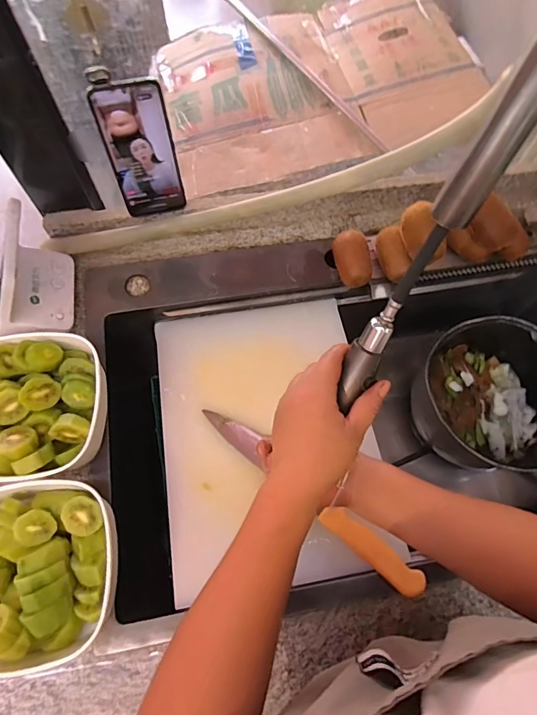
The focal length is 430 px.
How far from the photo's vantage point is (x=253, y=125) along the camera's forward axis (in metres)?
1.005

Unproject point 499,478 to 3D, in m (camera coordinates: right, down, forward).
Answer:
(0.382, 0.200, 0.717)

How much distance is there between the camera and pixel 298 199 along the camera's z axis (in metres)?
0.523

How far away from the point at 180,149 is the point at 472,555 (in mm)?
971

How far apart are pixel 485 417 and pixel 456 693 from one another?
56.1 cm

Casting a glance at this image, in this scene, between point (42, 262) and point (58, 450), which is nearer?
point (58, 450)

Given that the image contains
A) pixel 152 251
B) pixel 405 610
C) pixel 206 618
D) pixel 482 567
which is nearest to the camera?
pixel 206 618

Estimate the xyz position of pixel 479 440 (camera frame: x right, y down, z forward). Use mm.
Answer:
(342, 135, 703)

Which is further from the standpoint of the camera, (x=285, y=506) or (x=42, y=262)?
(x=42, y=262)

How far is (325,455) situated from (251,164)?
2.671ft

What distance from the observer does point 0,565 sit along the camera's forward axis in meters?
0.440

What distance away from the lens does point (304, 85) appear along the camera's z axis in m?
1.036

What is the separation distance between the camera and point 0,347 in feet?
1.658

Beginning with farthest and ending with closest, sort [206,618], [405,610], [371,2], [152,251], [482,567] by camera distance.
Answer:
[371,2]
[152,251]
[405,610]
[482,567]
[206,618]

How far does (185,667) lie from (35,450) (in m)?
0.279

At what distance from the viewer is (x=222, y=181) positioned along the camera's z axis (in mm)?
968

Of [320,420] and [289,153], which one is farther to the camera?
[289,153]

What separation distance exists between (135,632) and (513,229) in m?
0.642

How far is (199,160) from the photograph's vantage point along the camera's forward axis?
984 mm

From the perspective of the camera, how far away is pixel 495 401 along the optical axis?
2.397ft

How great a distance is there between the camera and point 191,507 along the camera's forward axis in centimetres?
51.1

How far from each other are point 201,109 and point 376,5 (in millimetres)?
553

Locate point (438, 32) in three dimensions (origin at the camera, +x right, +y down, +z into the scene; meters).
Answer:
(0.416, -0.798, 1.054)
